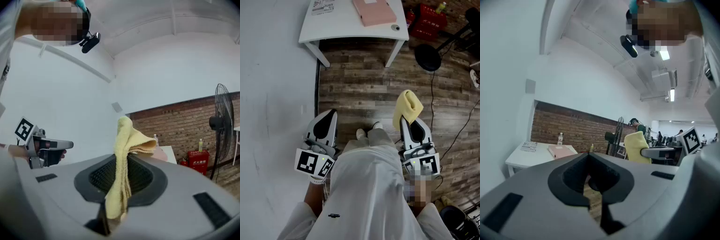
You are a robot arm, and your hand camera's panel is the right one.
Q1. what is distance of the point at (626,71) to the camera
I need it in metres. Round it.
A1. 2.20 m or so.

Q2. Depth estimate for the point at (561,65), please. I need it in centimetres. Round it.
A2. The depth is 101 cm.

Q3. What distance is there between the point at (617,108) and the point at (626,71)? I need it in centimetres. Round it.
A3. Just about 142 cm.

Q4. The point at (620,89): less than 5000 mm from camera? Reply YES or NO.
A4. YES

